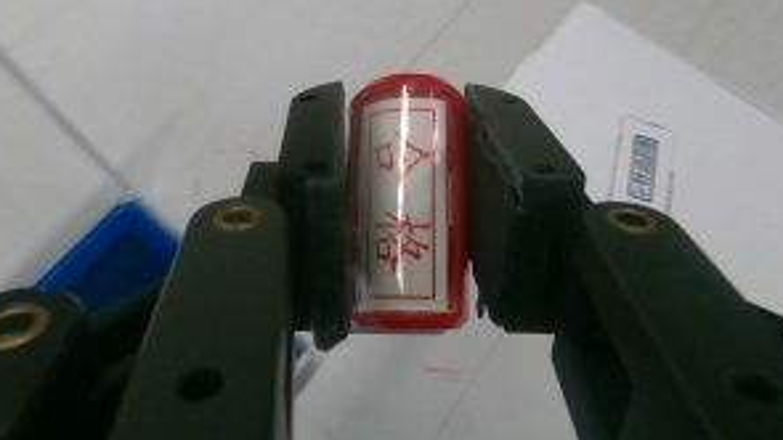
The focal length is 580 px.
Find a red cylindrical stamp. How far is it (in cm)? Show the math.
Location: (407, 200)
Edges: (407, 75), (407, 330)
Apparent span = 330 - 75 = 255 px
Physical span ≈ 4.6 cm
Distance = focal length · physical span / apparent span = 580 · 4.6 / 255 = 10.5 cm
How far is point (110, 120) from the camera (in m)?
0.23
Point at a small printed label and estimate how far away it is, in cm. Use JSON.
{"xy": [640, 157], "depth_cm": 23.4}
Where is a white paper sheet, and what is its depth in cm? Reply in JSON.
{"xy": [731, 176], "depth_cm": 23.4}
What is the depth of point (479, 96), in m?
0.11
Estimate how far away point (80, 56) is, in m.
0.24
